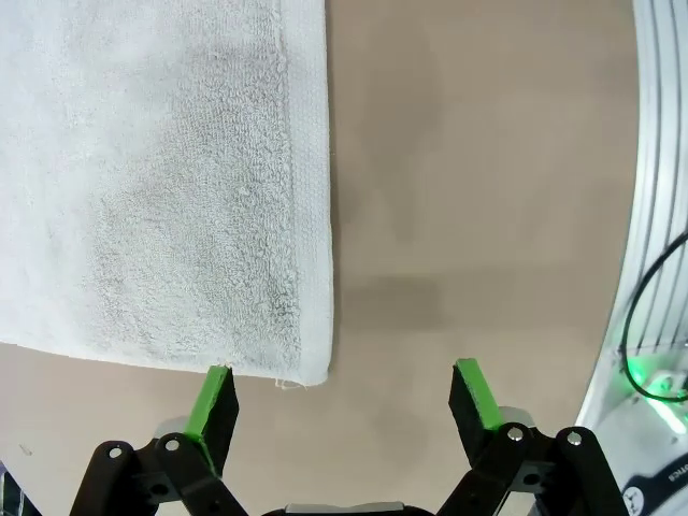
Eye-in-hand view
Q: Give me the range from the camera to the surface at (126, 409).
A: 227 millimeters
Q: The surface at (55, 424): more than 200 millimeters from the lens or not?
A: yep
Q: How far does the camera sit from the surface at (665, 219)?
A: 292 millimeters
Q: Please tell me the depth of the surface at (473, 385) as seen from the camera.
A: 115 millimeters
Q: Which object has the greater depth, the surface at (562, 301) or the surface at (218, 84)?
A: the surface at (562, 301)
